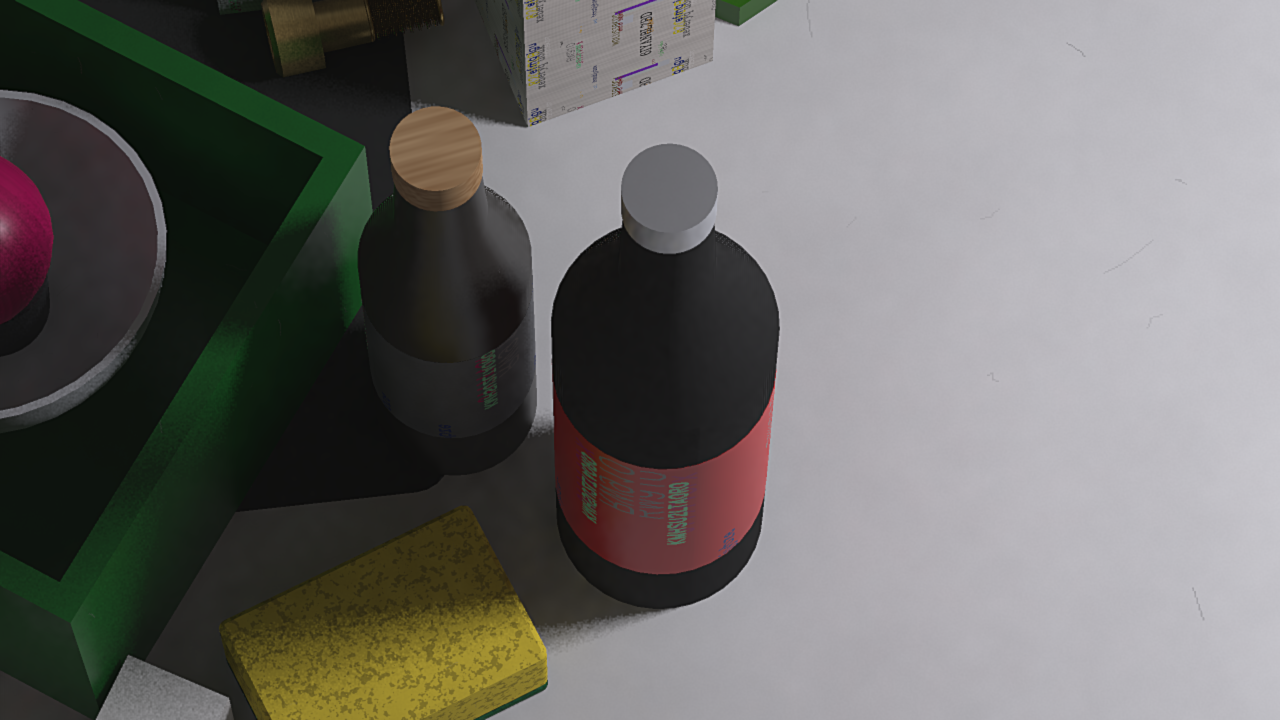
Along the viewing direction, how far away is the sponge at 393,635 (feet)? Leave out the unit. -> 5.7
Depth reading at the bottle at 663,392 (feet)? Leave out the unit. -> 5.2
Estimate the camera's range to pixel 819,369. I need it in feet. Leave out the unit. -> 5.9
